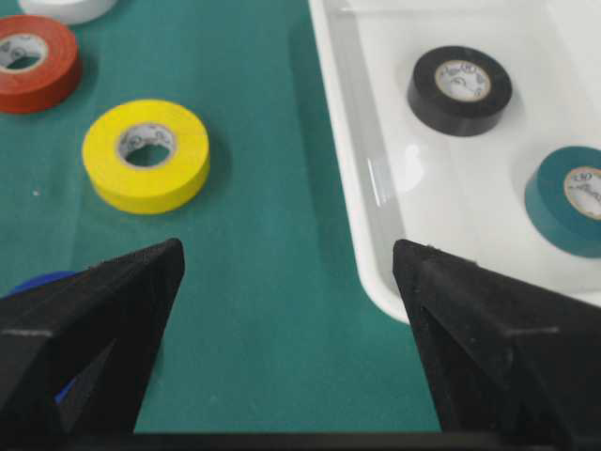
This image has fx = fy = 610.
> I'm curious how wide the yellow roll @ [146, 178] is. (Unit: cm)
7.3
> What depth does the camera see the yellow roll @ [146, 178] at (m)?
0.351
